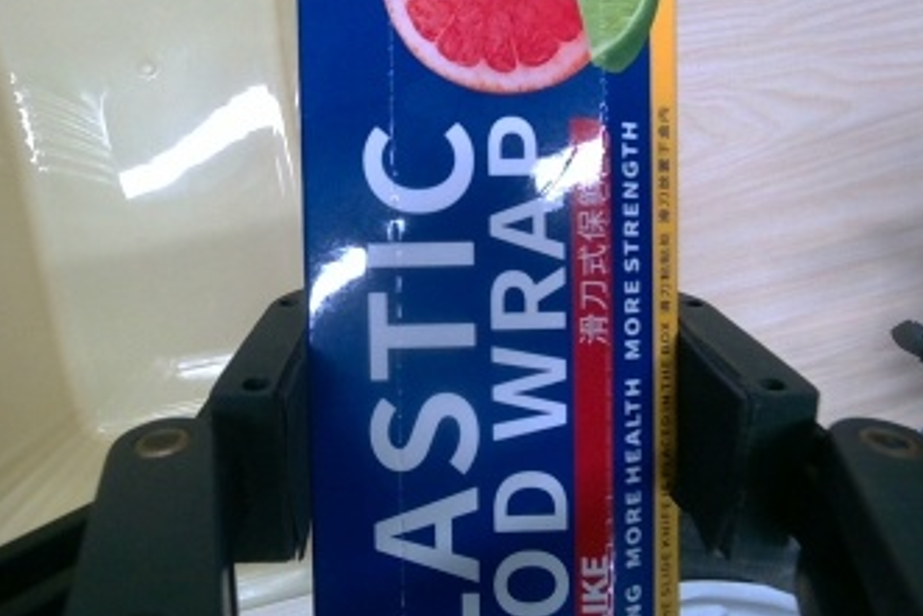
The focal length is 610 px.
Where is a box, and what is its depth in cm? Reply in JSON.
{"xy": [486, 65], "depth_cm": 8.1}
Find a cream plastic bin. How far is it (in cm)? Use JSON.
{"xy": [68, 193], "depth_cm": 30.1}
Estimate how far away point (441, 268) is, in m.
0.082
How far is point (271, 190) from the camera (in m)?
0.321
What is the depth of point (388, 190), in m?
0.082
